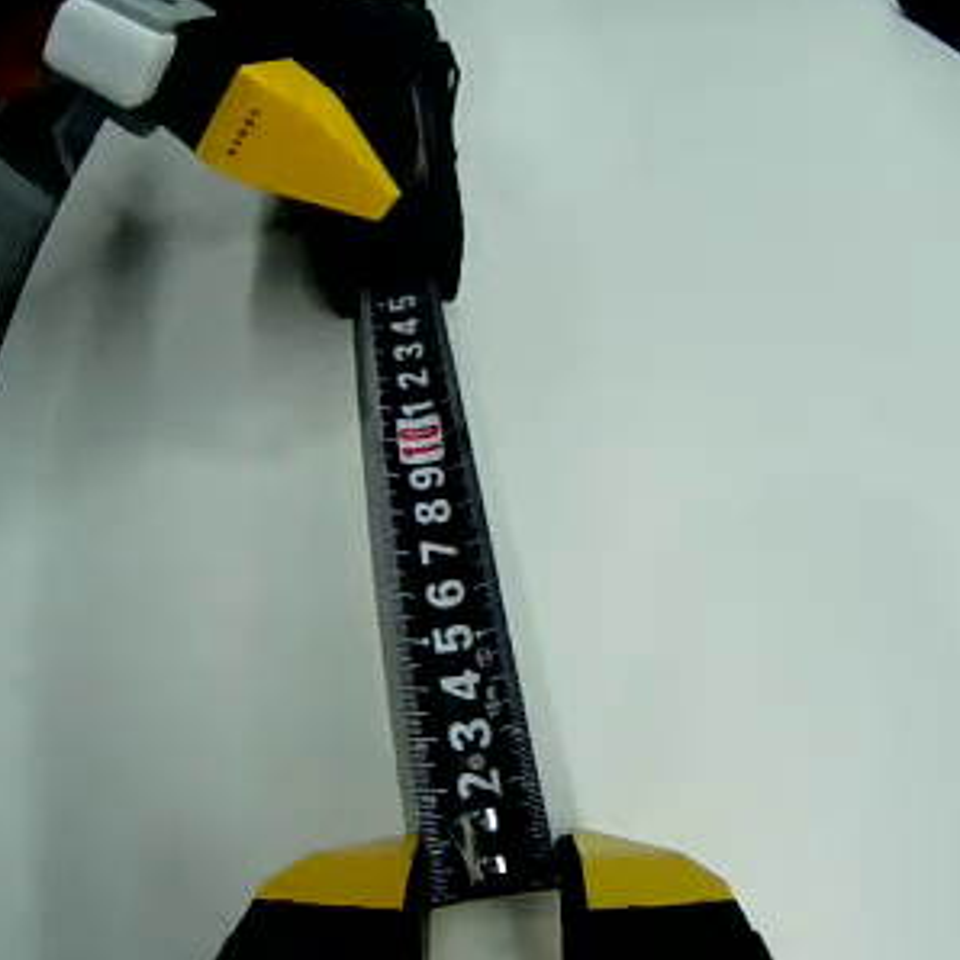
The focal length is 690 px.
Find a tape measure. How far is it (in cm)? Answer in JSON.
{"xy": [459, 707], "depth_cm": 12.7}
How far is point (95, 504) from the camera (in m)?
0.17
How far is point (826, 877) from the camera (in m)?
0.11
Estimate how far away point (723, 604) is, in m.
0.14
